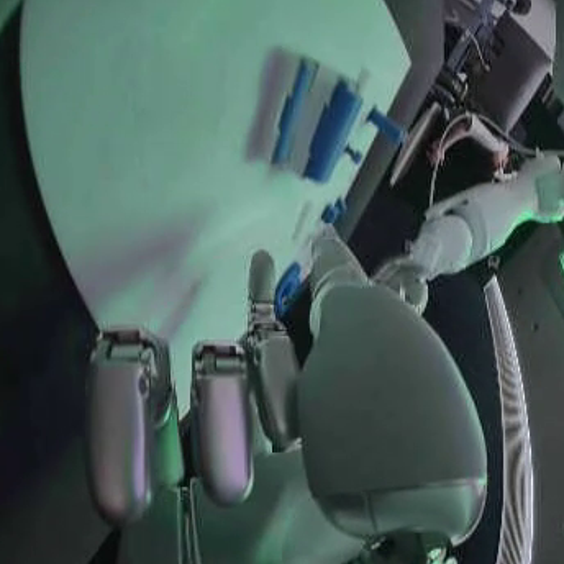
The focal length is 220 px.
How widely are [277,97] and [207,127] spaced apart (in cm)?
4.8

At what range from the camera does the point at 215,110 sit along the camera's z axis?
0.09 m

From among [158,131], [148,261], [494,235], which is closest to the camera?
[158,131]

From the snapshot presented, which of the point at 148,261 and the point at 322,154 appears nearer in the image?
the point at 148,261

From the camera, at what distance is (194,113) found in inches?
3.35

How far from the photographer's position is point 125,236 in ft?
0.29

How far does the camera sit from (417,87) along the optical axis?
0.35 meters

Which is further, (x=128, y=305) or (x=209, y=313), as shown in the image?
(x=209, y=313)

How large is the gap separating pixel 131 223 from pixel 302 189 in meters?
0.17

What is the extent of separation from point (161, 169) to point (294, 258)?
0.835ft

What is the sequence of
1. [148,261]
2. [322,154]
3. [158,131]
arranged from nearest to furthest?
[158,131]
[148,261]
[322,154]

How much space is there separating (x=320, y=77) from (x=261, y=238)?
0.406ft

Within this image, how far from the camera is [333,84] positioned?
0.12m

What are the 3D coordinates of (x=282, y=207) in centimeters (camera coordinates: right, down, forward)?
(0.0, -5.7, 20.8)

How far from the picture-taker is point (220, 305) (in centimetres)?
21.1

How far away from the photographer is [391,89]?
0.776 ft

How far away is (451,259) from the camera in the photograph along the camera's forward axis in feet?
1.02

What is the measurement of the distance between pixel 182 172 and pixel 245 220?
0.07 m

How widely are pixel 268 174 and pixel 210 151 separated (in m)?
0.06

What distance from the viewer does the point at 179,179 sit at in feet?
0.33

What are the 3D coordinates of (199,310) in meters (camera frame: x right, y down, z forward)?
(-0.070, 0.018, 0.180)

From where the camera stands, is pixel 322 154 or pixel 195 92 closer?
pixel 195 92

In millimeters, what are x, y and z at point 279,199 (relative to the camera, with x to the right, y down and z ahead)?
(-3, -59, 193)
